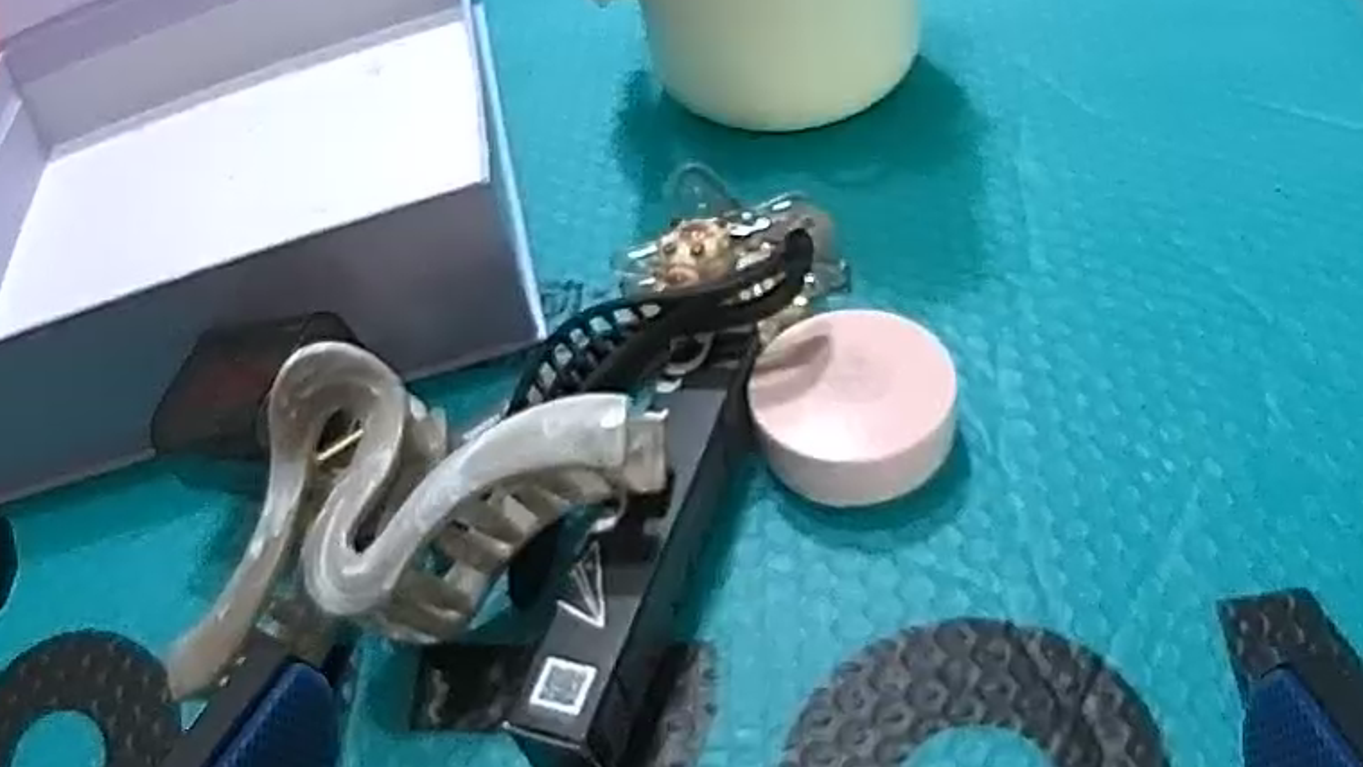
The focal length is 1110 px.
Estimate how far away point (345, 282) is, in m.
0.274
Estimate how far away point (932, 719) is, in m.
0.220
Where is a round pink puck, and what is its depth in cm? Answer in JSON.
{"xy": [848, 392], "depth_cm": 25.9}
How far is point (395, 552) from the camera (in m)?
0.208
